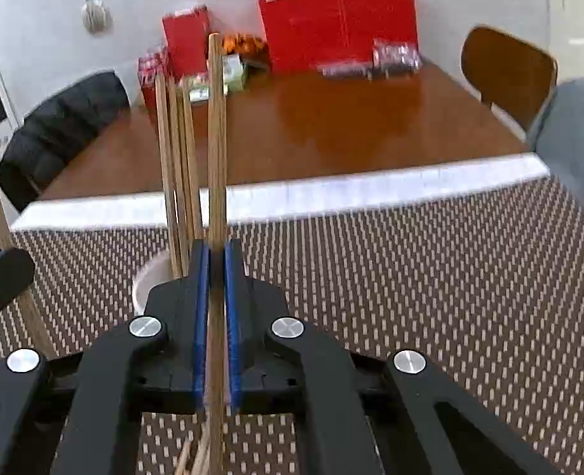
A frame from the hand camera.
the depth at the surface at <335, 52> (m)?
0.93 m or so.
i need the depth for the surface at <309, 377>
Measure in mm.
72 mm or so.
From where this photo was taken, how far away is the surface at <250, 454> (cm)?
26 cm from the camera.
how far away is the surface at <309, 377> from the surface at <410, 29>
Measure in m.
Roughly 1.03 m.
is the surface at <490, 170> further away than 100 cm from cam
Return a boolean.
false
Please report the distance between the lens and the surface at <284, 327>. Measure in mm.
Roughly 85 mm from the viewpoint.
